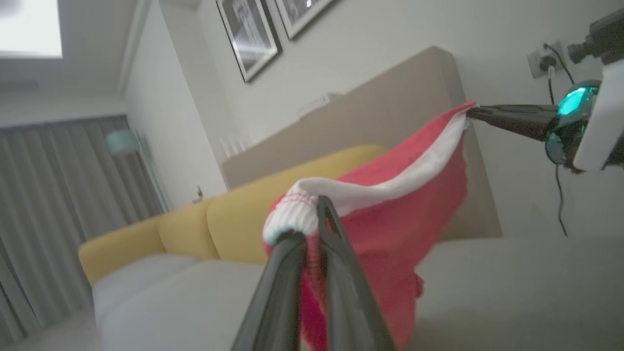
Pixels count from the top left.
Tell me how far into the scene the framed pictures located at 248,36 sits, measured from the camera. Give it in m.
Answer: It's roughly 1.53 metres from the lens.
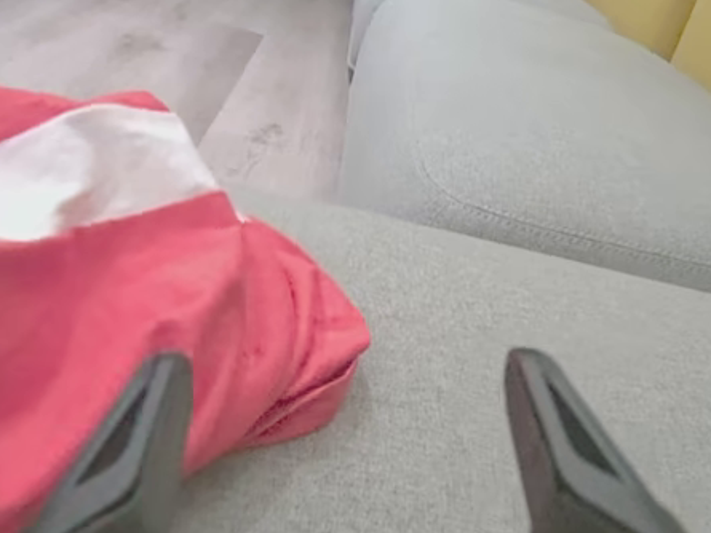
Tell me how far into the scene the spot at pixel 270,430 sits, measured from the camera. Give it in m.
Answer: It's roughly 0.25 metres from the lens.
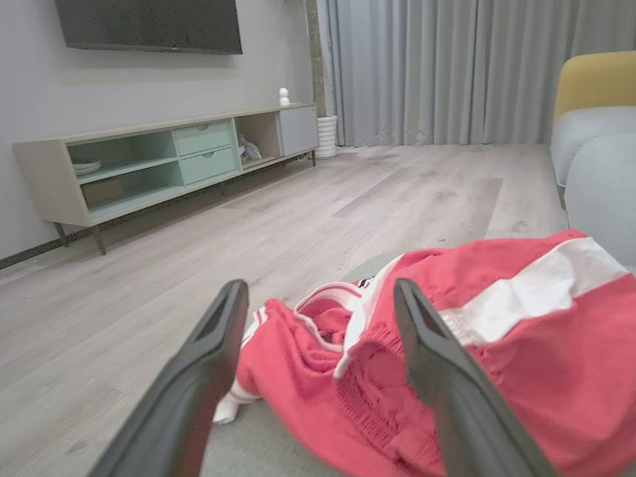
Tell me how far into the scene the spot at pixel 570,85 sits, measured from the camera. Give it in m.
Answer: It's roughly 2.37 metres from the lens.
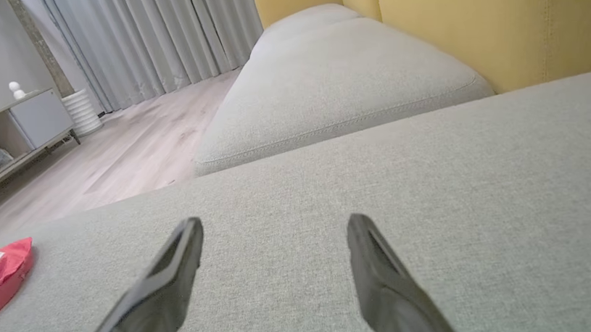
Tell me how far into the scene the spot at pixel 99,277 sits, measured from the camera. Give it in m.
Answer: It's roughly 0.32 metres from the lens.
